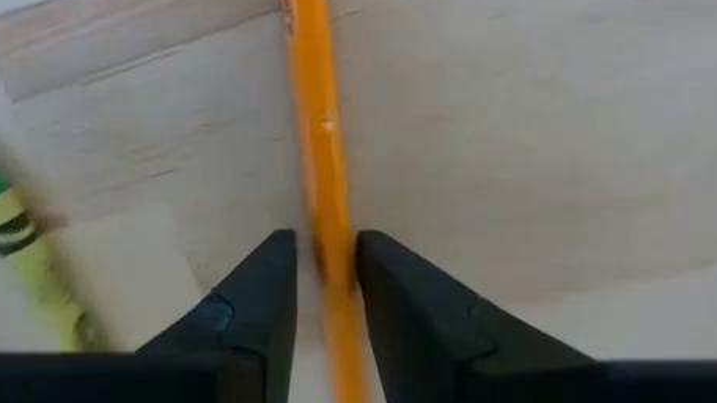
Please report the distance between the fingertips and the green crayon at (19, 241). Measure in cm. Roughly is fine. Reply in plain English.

6 centimeters from the fingertips.

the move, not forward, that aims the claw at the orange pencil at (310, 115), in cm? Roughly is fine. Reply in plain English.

Jog 1 centimeter to the left and 3 centimeters up.

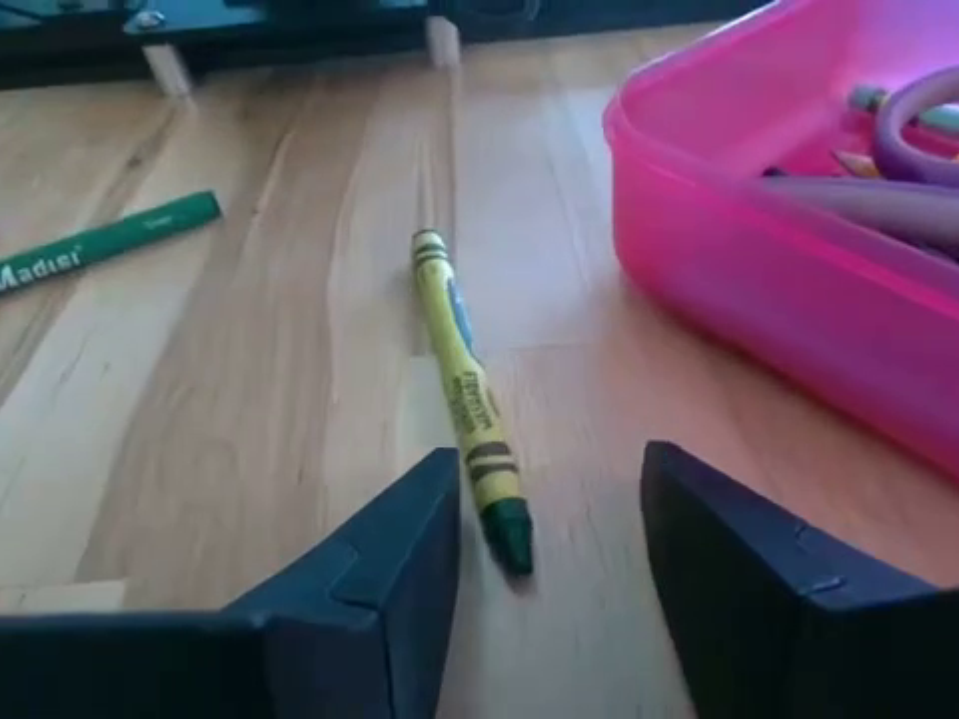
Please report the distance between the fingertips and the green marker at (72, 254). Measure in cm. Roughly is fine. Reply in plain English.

14 centimeters from the fingertips.

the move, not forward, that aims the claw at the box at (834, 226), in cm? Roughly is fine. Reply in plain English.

Jog 5 centimeters to the right and 4 centimeters up.

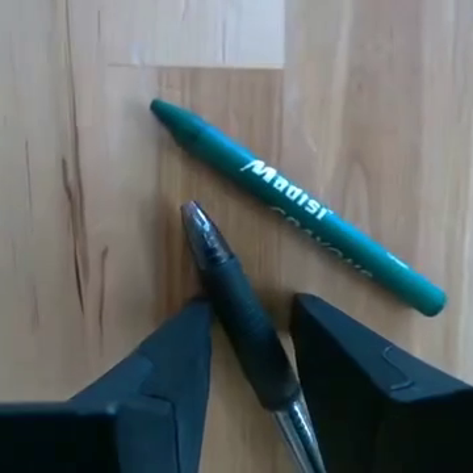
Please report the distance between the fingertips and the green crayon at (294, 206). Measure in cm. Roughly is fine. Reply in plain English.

3 centimeters from the fingertips.

